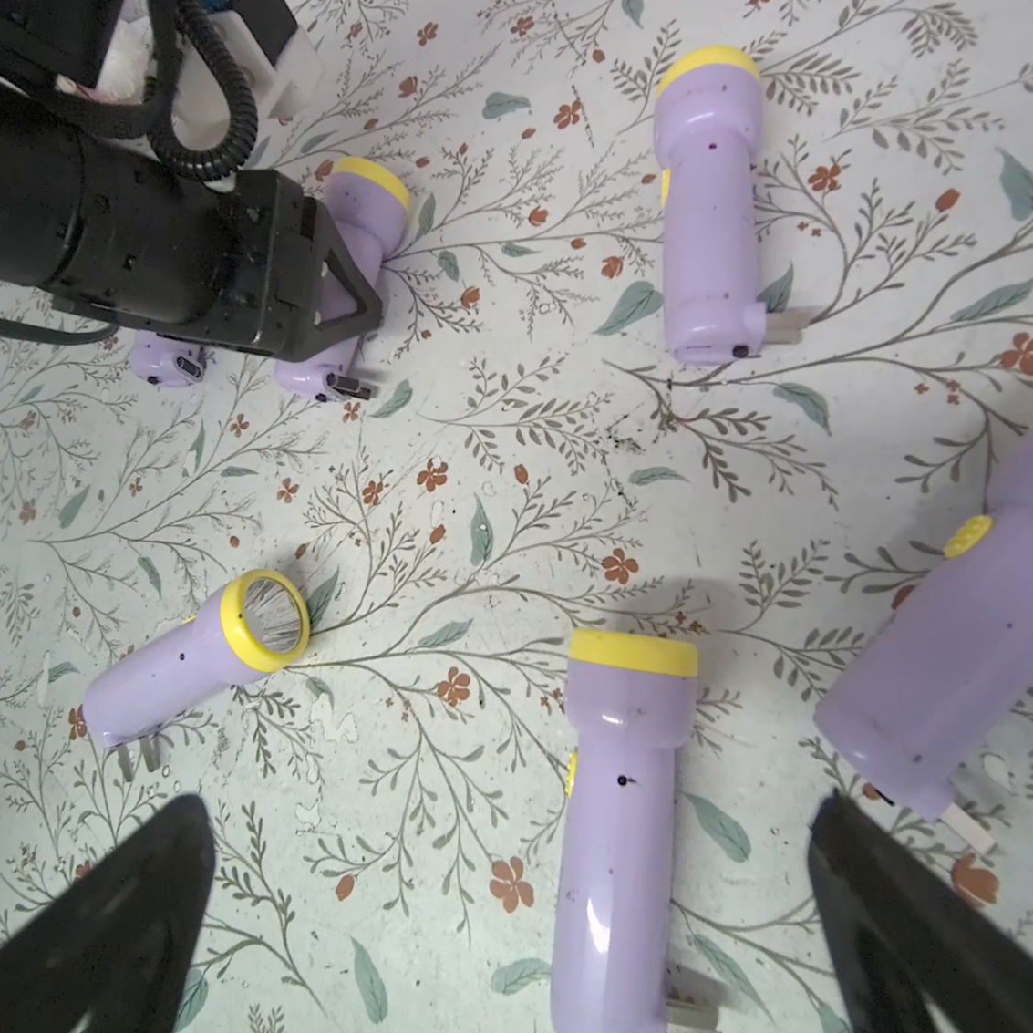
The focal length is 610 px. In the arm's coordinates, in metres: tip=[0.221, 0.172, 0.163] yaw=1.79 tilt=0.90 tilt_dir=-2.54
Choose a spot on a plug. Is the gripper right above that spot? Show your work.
Plug: at (348, 392)
Spot straight below the gripper: (676, 784)
Gap right in the picture ≈ -0.163 m
Gap up in the picture ≈ 0.176 m
Picture right, in the arm's axes = (cos(yaw), sin(yaw)) = (cos(1.79), sin(1.79)) = (-0.217, 0.976)
Picture up, in the arm's axes = (-sin(yaw), cos(yaw)) = (-0.976, -0.217)
Move = gap right * picture right + gap up * picture up = -0.163 * (-0.217, 0.976) + 0.176 * (-0.976, -0.217) = (-0.136, -0.197) m
Target = tip + move = (0.221, 0.172) + (-0.136, -0.197) = (0.085, -0.025) m
Distance to move = sqrt((-0.136)^2 + (-0.197)^2) = 0.239 m
Lined up (within 0.02 m)? 0.239 >= 0.02, so no
